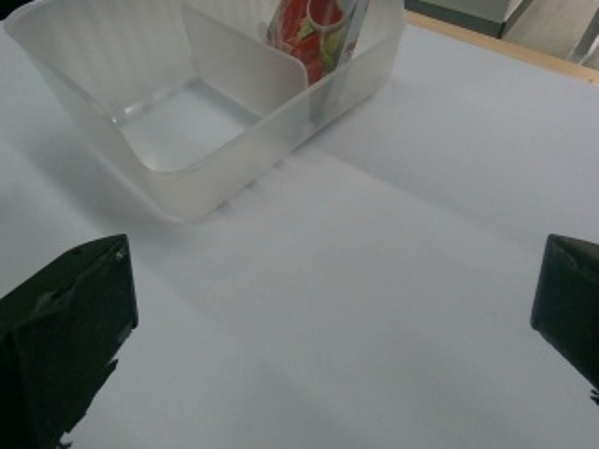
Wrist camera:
Give the depth of the pouch seen at x=319, y=25 relative to the camera.
(a) 50 centimetres
(b) 101 centimetres
(c) 25 centimetres
(d) 12 centimetres
(c) 25 centimetres

Give the depth of point x=577, y=397 relative to the camera.
(a) 27 centimetres
(b) 19 centimetres
(b) 19 centimetres

Give the depth of point x=298, y=223 relative to the camera.
(a) 14 centimetres
(b) 4 centimetres
(c) 25 centimetres
(d) 7 centimetres
(c) 25 centimetres

Give the depth of point x=568, y=158 relative to the camera.
(a) 56 centimetres
(b) 28 centimetres
(c) 40 centimetres
(b) 28 centimetres

Give the depth of point x=478, y=167 relative to the camera.
(a) 14 centimetres
(b) 27 centimetres
(b) 27 centimetres

Give the depth of point x=321, y=182 relative to the camera.
(a) 27 centimetres
(b) 14 centimetres
(a) 27 centimetres

